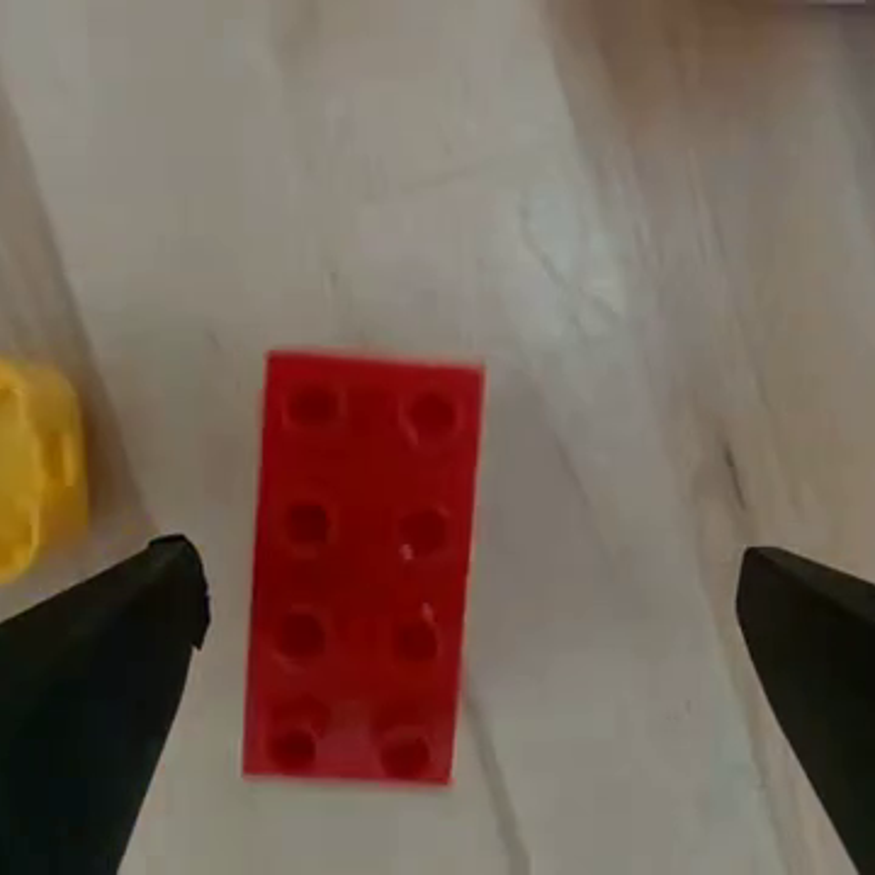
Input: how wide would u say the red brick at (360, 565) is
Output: ~3.0 cm.
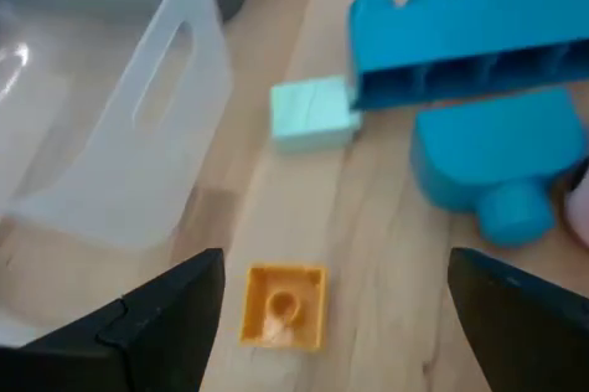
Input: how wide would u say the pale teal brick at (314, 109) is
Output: ~4.0 cm.
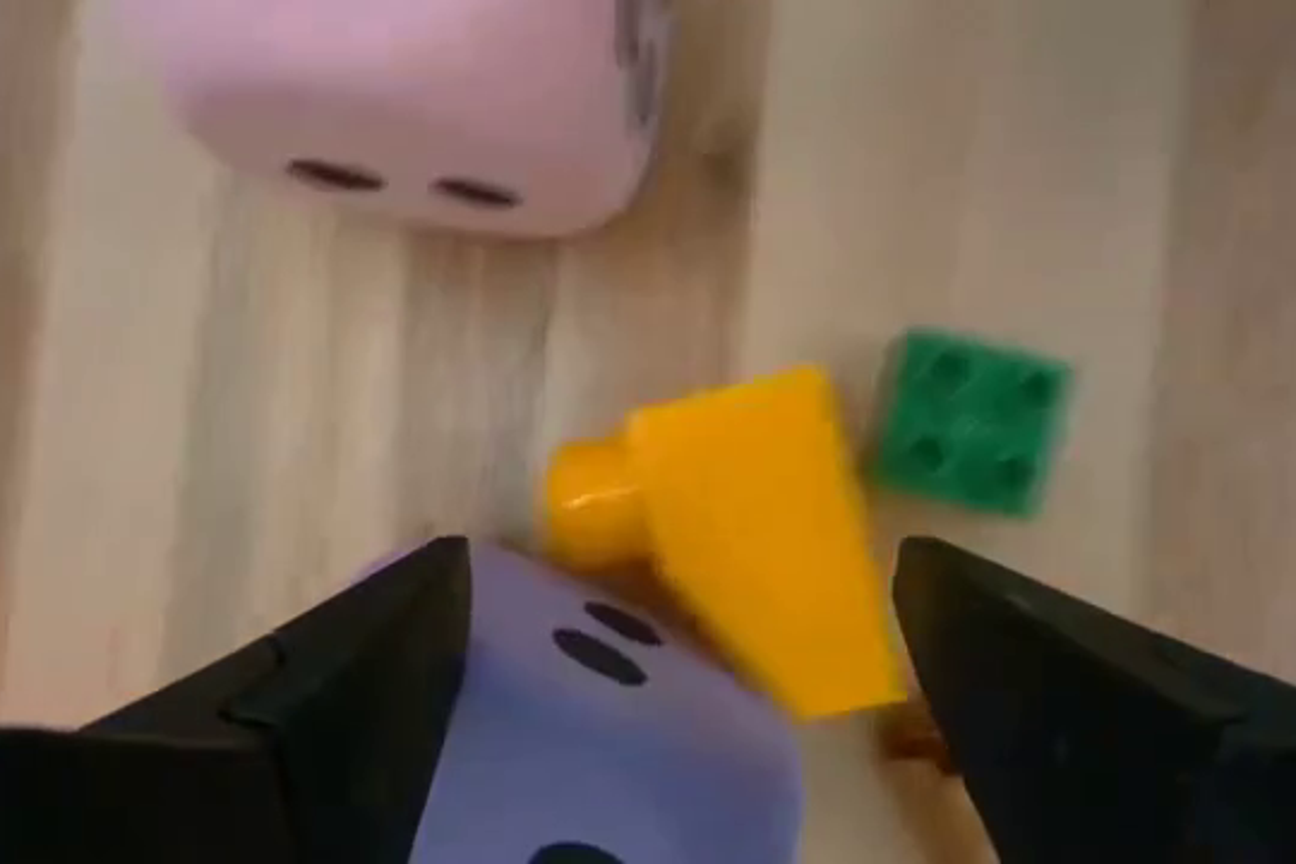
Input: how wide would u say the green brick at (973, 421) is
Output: ~3.4 cm.
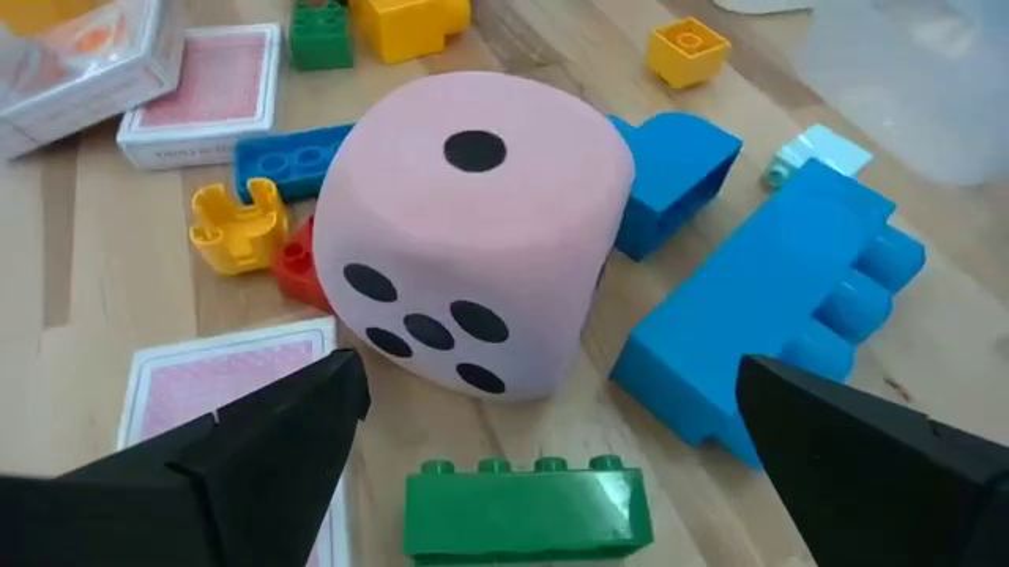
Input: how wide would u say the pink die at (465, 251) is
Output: ~7.8 cm.
